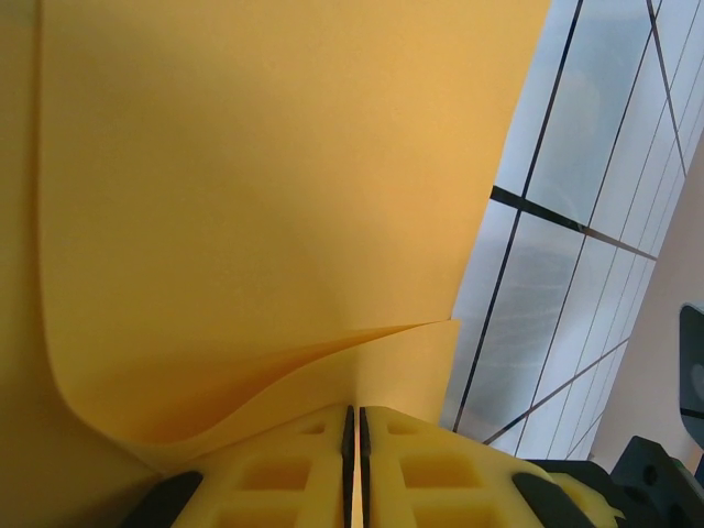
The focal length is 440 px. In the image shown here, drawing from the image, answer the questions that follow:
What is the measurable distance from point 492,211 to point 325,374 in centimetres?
7.2

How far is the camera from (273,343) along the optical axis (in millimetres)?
74

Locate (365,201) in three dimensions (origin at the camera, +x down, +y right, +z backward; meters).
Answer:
(-0.012, 0.003, -0.082)

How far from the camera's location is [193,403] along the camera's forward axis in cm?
6.5

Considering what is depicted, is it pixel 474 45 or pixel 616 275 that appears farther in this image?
pixel 616 275

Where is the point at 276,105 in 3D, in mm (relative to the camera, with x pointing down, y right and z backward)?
(-23, -10, -62)

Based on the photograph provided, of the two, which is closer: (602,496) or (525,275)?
(602,496)

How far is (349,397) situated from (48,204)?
0.07 meters

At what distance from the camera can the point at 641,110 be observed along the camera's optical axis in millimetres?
237

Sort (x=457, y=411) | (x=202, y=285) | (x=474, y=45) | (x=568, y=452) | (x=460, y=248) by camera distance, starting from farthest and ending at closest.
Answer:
(x=568, y=452) > (x=457, y=411) > (x=460, y=248) > (x=474, y=45) > (x=202, y=285)

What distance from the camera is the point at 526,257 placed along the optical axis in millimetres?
160

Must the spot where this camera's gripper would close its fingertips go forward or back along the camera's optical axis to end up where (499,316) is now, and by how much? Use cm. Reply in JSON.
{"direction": "forward", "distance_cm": 6.3}

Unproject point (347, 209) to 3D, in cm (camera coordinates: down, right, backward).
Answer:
(-1.0, -0.1, -7.9)

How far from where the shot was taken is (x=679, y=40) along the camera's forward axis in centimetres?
25.8

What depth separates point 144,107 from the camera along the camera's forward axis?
4.8 cm

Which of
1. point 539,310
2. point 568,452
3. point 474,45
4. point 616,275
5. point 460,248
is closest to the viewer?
point 474,45

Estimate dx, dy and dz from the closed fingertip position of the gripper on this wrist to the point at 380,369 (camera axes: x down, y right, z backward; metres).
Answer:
(-0.011, 0.005, -0.006)

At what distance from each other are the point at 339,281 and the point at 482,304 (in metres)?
0.07

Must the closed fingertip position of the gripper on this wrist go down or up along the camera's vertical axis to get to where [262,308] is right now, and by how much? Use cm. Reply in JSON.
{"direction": "up", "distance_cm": 2.7}

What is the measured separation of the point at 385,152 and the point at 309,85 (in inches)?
0.88

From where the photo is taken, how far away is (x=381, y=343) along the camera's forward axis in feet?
0.32

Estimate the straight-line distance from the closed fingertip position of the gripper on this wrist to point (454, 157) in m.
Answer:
0.07

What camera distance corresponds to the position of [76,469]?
0.05m

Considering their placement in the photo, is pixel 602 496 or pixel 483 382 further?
pixel 483 382

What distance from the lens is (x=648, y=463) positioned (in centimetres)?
14.3

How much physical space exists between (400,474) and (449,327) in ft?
0.21

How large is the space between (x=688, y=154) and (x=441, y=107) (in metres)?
0.50
